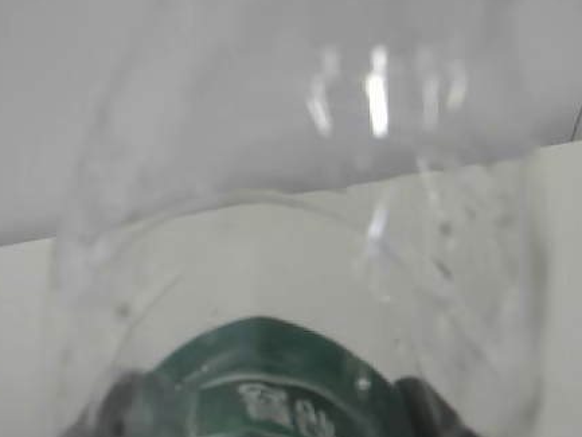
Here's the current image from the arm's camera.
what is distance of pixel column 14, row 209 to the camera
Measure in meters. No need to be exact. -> Roughly 0.27 meters from the viewpoint.
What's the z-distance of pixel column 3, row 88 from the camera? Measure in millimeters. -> It's about 249 millimeters away.
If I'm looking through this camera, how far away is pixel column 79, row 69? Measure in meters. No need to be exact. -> About 0.26 meters from the camera.
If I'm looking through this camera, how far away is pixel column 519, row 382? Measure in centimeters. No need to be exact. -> Its depth is about 23 centimeters.
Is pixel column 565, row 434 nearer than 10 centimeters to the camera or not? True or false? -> false
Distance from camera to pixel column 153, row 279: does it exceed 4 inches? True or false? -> true
